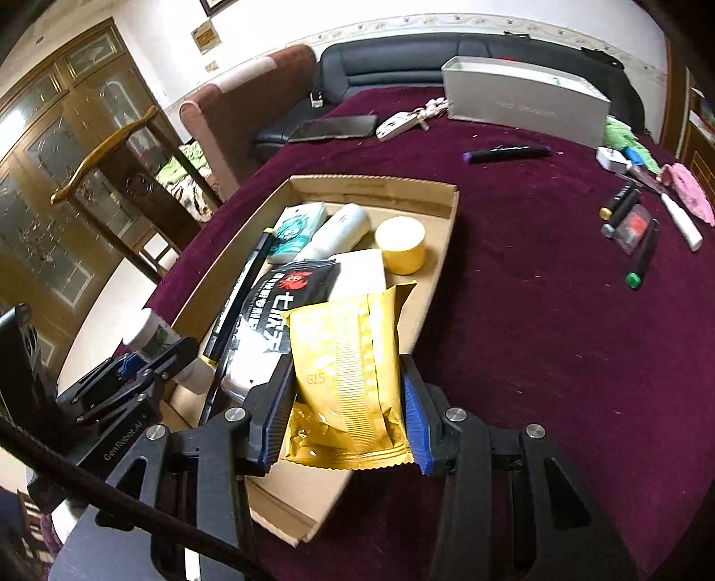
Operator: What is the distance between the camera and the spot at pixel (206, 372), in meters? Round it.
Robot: about 0.20 m
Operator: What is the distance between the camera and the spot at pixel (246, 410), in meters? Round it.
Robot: about 0.08 m
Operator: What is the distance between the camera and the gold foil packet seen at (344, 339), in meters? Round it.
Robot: about 0.10 m
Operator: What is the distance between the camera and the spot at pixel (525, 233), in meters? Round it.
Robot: about 0.22 m
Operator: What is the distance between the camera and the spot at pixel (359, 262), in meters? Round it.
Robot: about 0.22 m
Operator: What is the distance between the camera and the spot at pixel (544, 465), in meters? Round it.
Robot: about 0.05 m
